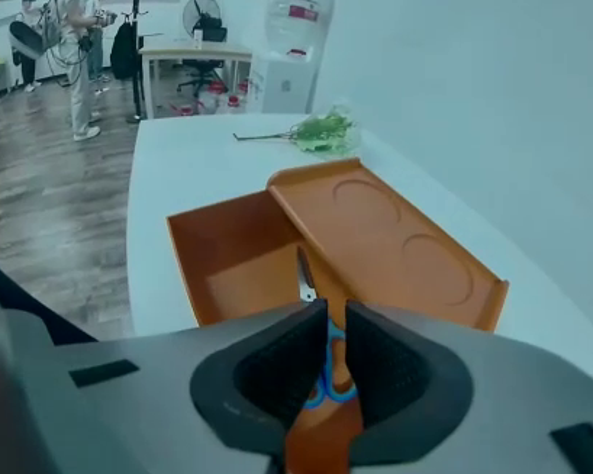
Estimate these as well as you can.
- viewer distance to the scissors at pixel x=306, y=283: 23.1 cm.
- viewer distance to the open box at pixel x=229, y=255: 23.2 cm.
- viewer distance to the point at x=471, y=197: 52.6 cm.
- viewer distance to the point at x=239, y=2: 169.5 cm.
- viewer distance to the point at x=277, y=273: 23.6 cm.
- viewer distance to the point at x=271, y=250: 25.1 cm.
